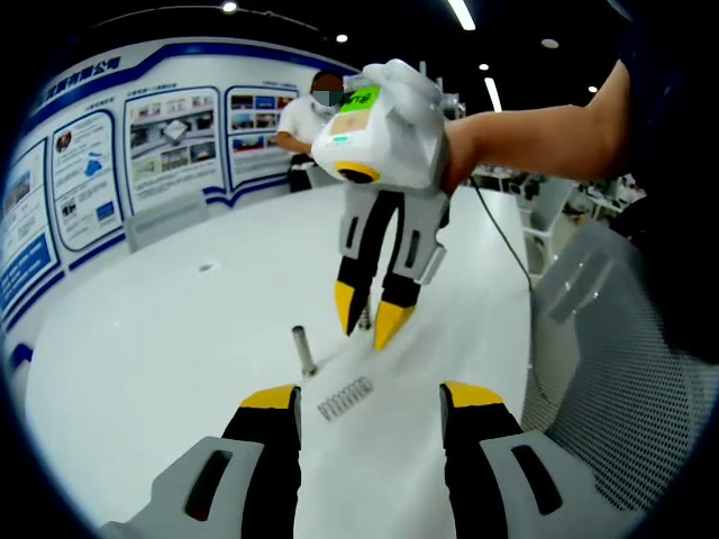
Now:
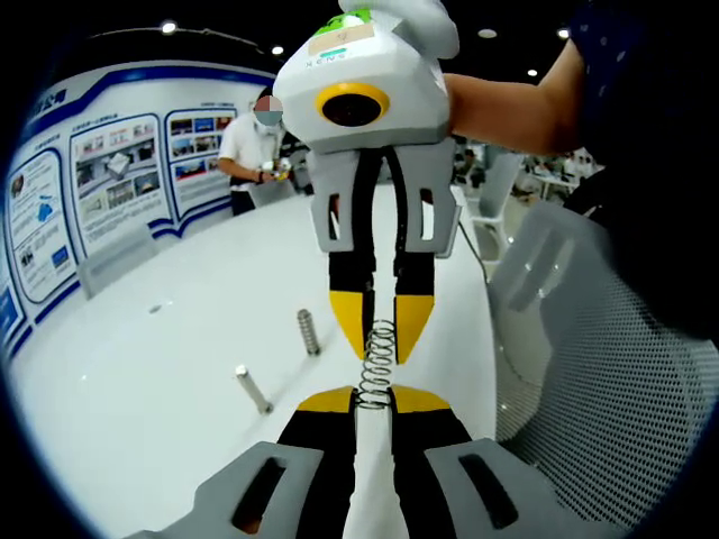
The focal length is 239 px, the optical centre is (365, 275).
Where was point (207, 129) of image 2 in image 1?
[267, 107]
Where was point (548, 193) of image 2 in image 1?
[599, 215]
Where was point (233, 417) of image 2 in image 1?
[275, 375]
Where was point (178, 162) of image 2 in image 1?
[236, 135]
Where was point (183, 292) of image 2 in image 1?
[236, 256]
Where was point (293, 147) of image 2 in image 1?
hidden
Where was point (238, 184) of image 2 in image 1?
[298, 163]
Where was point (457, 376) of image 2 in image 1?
[493, 370]
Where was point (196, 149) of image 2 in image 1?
[255, 125]
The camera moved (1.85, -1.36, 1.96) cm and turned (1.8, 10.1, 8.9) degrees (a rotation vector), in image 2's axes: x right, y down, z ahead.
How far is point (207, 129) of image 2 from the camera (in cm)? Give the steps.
Same point in image 1: (267, 107)
Lens distortion: too large to triangulate
Depth by eye: about 169.4 cm
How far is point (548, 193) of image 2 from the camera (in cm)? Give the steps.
Same point in image 1: (599, 215)
Lens distortion: too large to triangulate
Depth by eye: about 387.5 cm
